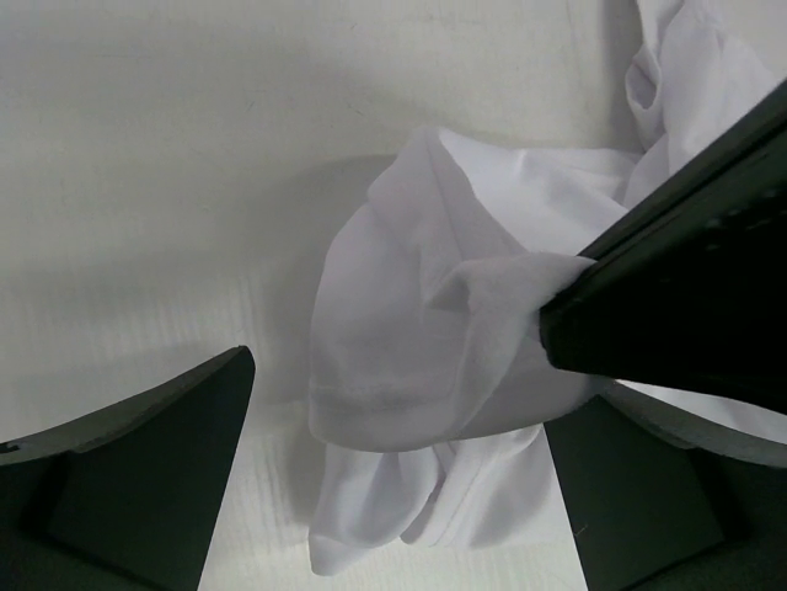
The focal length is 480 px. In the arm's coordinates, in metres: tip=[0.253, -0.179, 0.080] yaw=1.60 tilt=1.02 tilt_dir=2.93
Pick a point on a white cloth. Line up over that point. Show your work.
White cloth: pixel (469, 233)
Spot straight below the gripper: (390, 358)
Error right in the picture ≈ 0.001 m
Error up in the picture ≈ 0.028 m
Picture right, in the arm's axes = (cos(yaw), sin(yaw)) = (cos(1.60), sin(1.60)) = (-0.029, 1.000)
Picture up, in the arm's axes = (-sin(yaw), cos(yaw)) = (-1.000, -0.029)
Move = error right × picture right + error up × picture up = 0.001 × (-0.029, 1.000) + 0.028 × (-1.000, -0.029) = (-0.028, 0.000) m
Goal = tip + move = (0.253, -0.179) + (-0.028, 0.000) = (0.225, -0.179) m
Length of the move = √((-0.028)² + 0.000²) = 0.028 m
Lined up before the move (within 0.02 m)? 0.028 ≥ 0.02, so no
